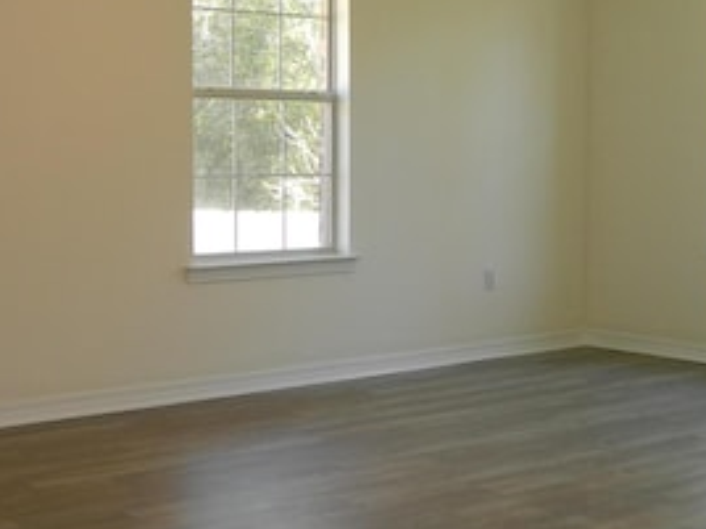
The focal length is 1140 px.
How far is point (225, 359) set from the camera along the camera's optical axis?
17.4 ft

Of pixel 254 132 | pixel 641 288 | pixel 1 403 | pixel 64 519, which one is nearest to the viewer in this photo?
pixel 64 519

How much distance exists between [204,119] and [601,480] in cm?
235

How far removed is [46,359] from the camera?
4693 mm

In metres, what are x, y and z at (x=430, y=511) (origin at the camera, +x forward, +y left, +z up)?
(3.63, -0.23, -0.76)

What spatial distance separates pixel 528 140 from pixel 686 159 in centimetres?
83

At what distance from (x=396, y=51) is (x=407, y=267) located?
1114 millimetres

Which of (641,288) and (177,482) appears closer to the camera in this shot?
(177,482)

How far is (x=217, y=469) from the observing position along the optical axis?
13.1 feet

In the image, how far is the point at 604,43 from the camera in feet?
22.2

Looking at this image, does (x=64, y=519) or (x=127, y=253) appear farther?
(x=127, y=253)

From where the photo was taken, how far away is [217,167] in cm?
526

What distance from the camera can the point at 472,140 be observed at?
247 inches

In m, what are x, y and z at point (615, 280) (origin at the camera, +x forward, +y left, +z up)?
(6.85, -1.48, -0.08)

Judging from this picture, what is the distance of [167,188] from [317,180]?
3.05 ft

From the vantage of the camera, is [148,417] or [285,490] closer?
[285,490]

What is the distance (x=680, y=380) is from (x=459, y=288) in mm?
1177

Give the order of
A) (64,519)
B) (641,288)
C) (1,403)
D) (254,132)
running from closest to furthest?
(64,519) < (1,403) < (254,132) < (641,288)

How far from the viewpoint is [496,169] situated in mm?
6420

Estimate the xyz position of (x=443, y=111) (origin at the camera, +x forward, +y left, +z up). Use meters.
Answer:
(6.11, -0.47, 0.81)

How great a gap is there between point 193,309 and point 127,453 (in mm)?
1099

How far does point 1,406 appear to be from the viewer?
15.0ft

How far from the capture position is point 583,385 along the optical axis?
18.7 feet
